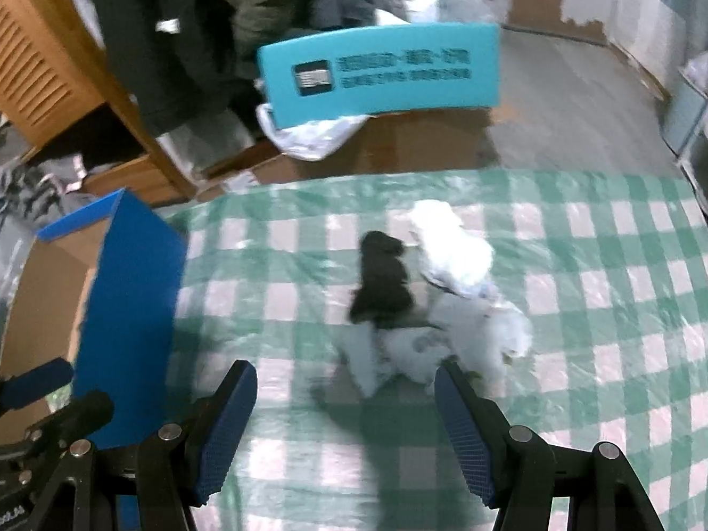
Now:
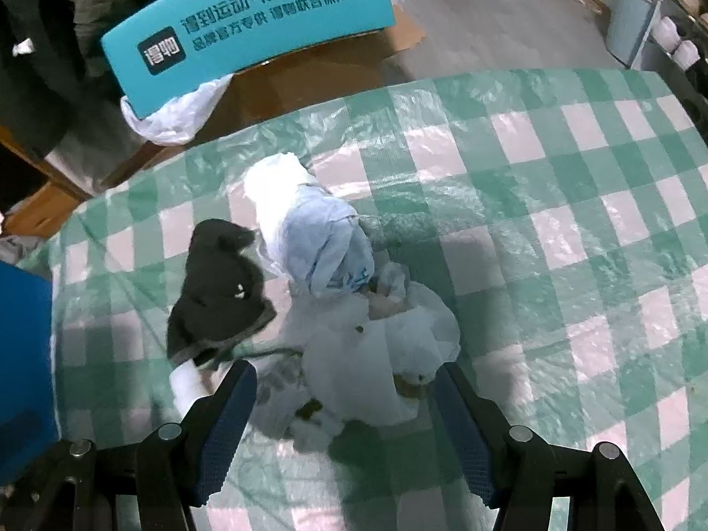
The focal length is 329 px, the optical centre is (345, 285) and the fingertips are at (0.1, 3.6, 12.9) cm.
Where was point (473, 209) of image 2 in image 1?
[546, 262]
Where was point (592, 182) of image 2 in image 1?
[622, 257]
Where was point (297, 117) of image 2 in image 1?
[445, 176]
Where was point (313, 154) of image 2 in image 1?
[453, 204]
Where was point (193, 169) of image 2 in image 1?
[360, 191]
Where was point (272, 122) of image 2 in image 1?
[427, 174]
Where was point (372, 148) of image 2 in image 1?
[491, 210]
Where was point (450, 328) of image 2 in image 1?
[530, 331]
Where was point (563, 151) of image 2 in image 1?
[607, 233]
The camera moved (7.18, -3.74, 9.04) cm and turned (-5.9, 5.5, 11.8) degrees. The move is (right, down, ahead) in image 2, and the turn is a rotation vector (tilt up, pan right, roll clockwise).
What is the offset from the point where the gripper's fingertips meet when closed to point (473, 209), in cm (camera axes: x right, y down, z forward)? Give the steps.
Match in image 1: (546, 262)
Lens distortion: too large to triangulate
Depth by eye: about 17.8 cm
Right of the camera: about 7.5 cm
Down from the camera: about -4.4 cm
Offset = (right, down, depth) - fingertips = (7.5, -4.4, 17.8) - (0.1, 3.6, 12.9) = (7.4, -8.0, 4.9) cm
Between the fingers? no
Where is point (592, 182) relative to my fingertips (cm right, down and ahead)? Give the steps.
Match in image 1: (622, 257)
Lens distortion: too large to triangulate
Depth by eye: about 16.4 cm
Right of the camera: about 16.3 cm
Down from the camera: about -6.8 cm
Offset = (right, down, depth) - fingertips = (16.3, -6.8, 16.4) - (0.1, 3.6, 12.9) = (16.2, -10.4, 3.5) cm
Between the fingers? no
